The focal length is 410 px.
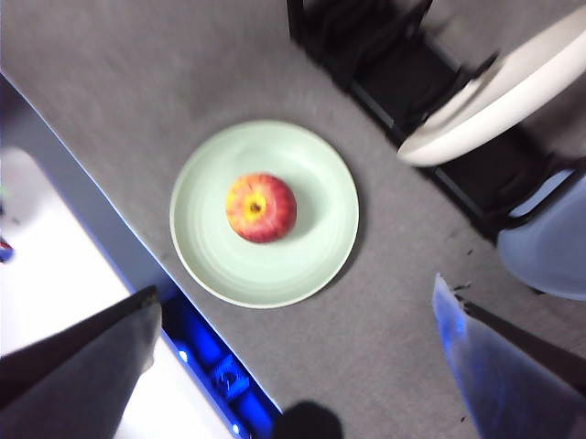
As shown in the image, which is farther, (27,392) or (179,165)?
(179,165)

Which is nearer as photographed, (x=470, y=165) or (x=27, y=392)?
(x=27, y=392)

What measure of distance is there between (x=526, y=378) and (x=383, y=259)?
1.163ft

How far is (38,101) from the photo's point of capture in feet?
1.618

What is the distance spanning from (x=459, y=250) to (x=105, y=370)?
405 millimetres

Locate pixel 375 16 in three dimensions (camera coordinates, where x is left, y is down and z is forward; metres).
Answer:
(-0.088, -0.236, 0.483)

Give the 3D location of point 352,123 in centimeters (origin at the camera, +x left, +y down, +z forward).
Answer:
(-6.0, -10.9, 47.6)

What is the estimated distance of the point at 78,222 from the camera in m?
0.460

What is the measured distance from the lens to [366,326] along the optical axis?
42.7 centimetres

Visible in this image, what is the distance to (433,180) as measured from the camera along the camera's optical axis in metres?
0.452

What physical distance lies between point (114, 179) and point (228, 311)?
0.651 ft

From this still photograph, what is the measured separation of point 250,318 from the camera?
1.415 feet

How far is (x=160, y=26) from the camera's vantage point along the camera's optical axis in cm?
51.0

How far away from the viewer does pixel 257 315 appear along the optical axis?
43.2cm

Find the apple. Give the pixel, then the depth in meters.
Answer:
[260, 208], 0.390 meters

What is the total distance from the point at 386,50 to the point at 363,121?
8.3cm

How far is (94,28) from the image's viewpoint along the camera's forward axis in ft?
1.680

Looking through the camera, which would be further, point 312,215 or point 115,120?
point 115,120

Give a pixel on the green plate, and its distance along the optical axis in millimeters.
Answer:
(308, 265), 433 millimeters
